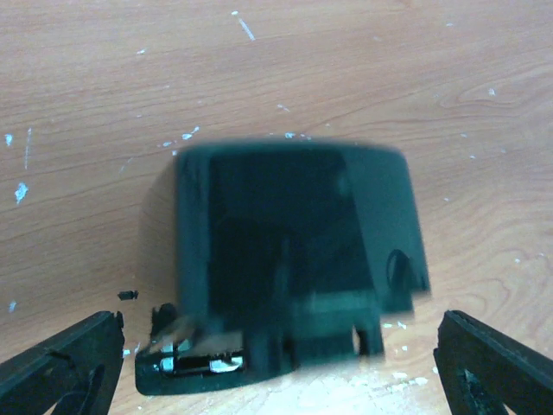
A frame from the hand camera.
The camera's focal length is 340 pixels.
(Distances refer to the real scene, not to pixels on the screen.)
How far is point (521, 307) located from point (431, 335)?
9.8 cm
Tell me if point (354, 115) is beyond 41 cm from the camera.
No
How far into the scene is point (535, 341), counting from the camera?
28.7 cm
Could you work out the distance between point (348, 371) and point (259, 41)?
27.9 cm
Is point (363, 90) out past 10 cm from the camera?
Yes
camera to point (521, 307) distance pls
29.3 cm
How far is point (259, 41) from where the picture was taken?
29.8 cm
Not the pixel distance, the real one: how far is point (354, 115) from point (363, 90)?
3.0 cm
